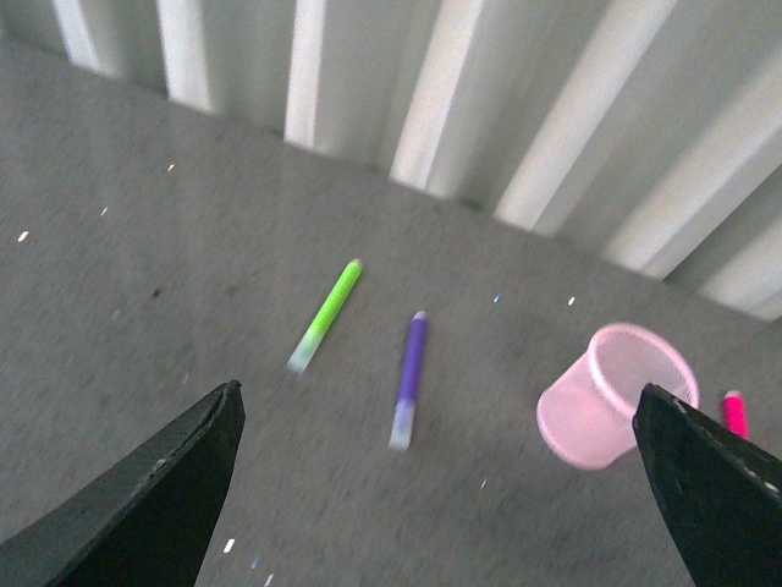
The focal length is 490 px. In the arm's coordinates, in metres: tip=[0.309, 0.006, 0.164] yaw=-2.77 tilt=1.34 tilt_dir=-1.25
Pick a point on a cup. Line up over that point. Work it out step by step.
Cup: at (588, 409)
Going straight down, the gripper lands: below the picture
Offset right in the picture ≈ 0.192 m
Offset up in the picture ≈ 0.152 m
Picture right, in the arm's axes = (cos(yaw), sin(yaw)) = (cos(-2.77), sin(-2.77)) = (-0.932, -0.363)
Picture up, in the arm's axes = (-sin(yaw), cos(yaw)) = (0.363, -0.932)
Move = offset right * picture right + offset up * picture up = 0.192 * (-0.932, -0.363) + 0.152 * (0.363, -0.932) = (-0.124, -0.211) m
Target = tip + move = (0.309, 0.006) + (-0.124, -0.211) = (0.185, -0.205) m
Distance to move = sqrt((-0.124)^2 + (-0.211)^2) = 0.245 m
Lined up before moving (within 0.02 m)? 0.245 >= 0.02, so no
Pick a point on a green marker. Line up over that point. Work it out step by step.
Green marker: at (299, 360)
Going straight down, the gripper lands: below the picture
Offset right in the picture ≈ -0.027 m
Offset up in the picture ≈ 0.203 m
Picture right, in the arm's axes = (cos(yaw), sin(yaw)) = (cos(-2.77), sin(-2.77)) = (-0.932, -0.363)
Picture up, in the arm's axes = (-sin(yaw), cos(yaw)) = (0.363, -0.932)
Move = offset right * picture right + offset up * picture up = -0.027 * (-0.932, -0.363) + 0.203 * (0.363, -0.932) = (0.099, -0.179) m
Target = tip + move = (0.309, 0.006) + (0.099, -0.179) = (0.408, -0.173) m
Distance to move = sqrt(0.099^2 + (-0.179)^2) = 0.205 m
Lined up before moving (within 0.02 m)? 0.205 >= 0.02, so no
